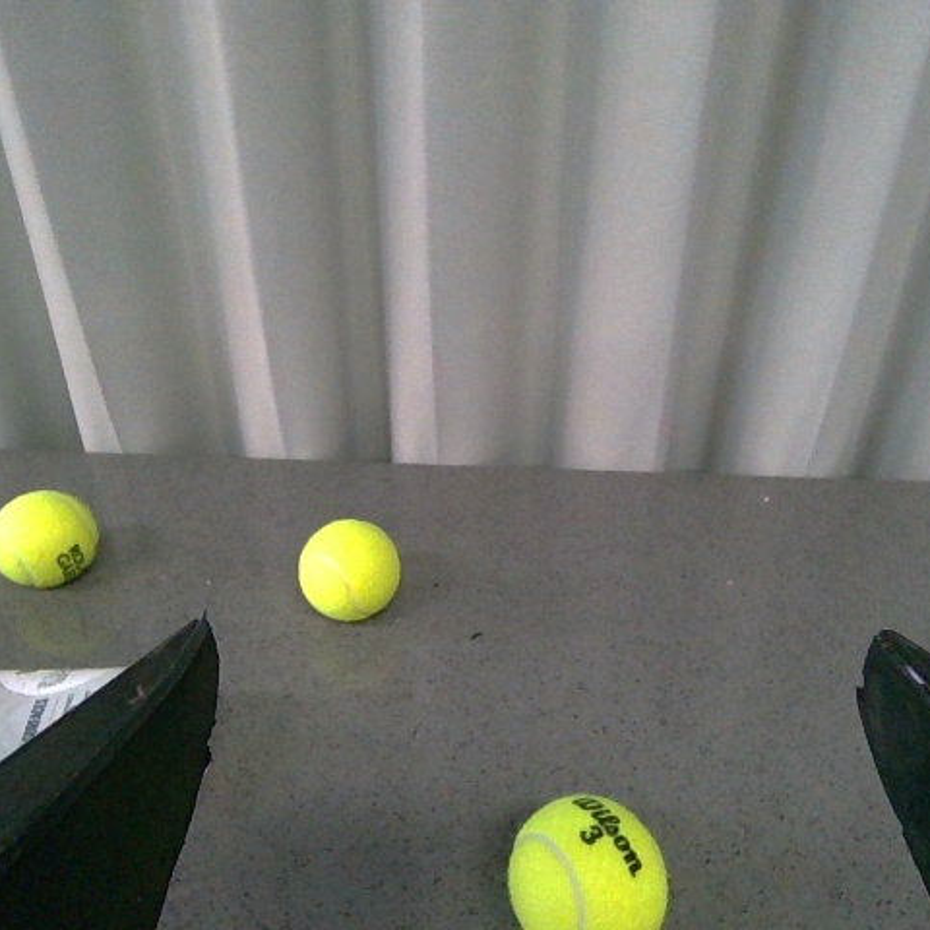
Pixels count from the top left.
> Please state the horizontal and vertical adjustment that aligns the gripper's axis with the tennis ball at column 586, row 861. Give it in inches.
right 1.7 and down 8.9
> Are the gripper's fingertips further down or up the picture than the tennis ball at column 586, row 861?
up
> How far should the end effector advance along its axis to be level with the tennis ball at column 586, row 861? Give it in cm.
11.7
